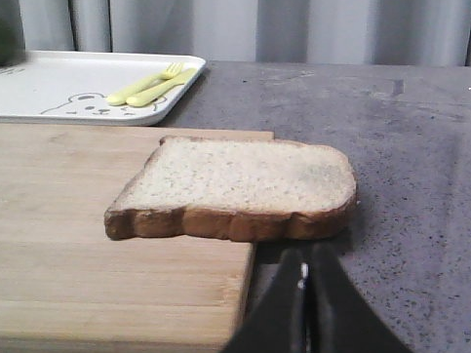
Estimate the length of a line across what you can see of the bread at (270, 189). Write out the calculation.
Physical size: about 13.7 cm
Edge pixels: (124, 187), (356, 191)
Size in pixels = sqrt((356 - 124)^2 + (191 - 187)^2) = 232 px
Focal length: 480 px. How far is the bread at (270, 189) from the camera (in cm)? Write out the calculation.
Distance = focal length * physical size / size in pixels = 480 * 13.7 / 232 = 28.3 cm
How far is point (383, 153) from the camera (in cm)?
42.3
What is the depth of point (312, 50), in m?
0.76
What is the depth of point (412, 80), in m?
0.65
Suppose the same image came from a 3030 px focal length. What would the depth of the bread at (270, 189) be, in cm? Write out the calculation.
Distance = focal length * physical size / size in pixels = 3030 * 13.7 / 232 = 178.9 cm
